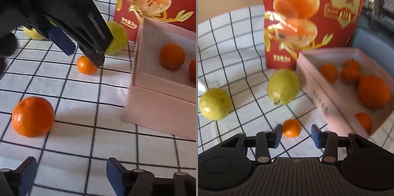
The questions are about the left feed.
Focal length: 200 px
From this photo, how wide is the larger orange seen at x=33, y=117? About 1.7 inches.
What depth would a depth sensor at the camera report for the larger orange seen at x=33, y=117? About 7.2 inches.
